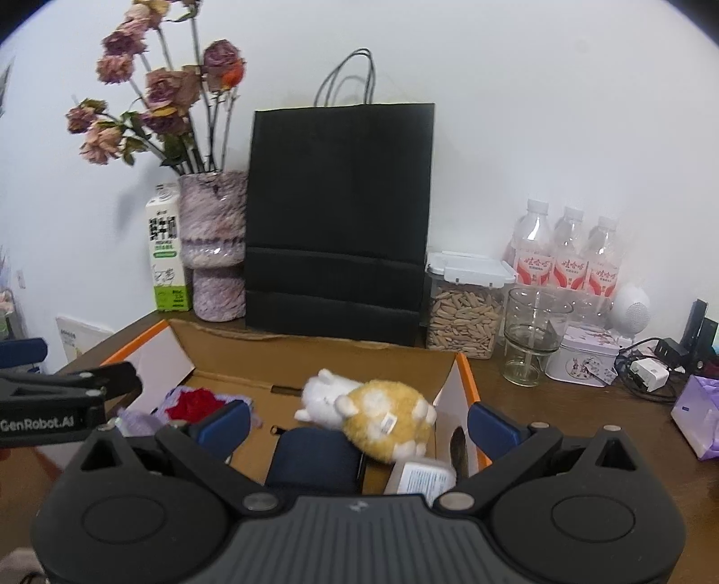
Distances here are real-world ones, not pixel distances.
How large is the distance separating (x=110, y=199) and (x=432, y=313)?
0.804 metres

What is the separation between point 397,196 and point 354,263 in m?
0.105

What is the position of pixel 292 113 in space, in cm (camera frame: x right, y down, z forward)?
(-9.2, -28.6, 38.1)

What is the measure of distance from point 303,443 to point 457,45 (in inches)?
22.77

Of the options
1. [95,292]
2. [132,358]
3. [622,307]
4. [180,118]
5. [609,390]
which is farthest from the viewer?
[95,292]

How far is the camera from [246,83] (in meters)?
0.460

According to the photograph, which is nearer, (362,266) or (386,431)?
(386,431)

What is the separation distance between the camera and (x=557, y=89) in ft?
1.176

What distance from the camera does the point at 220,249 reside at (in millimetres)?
469

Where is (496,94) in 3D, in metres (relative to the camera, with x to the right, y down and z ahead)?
(0.208, -0.353, 0.392)

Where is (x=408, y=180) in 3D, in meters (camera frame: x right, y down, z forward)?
(0.058, -0.172, 0.370)

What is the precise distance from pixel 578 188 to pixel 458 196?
0.205 meters

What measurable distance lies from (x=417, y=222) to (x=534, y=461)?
0.356 metres

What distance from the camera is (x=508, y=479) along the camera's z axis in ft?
0.206

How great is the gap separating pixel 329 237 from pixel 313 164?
102 mm

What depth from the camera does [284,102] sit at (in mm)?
464

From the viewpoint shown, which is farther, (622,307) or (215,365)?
(622,307)

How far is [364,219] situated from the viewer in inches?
16.09

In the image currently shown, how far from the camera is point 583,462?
64 mm

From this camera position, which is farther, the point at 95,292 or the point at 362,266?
the point at 95,292

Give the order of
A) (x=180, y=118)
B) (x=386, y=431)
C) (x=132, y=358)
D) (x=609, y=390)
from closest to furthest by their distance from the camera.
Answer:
(x=386, y=431) → (x=132, y=358) → (x=180, y=118) → (x=609, y=390)

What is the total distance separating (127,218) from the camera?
631 mm

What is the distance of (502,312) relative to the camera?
0.419 meters
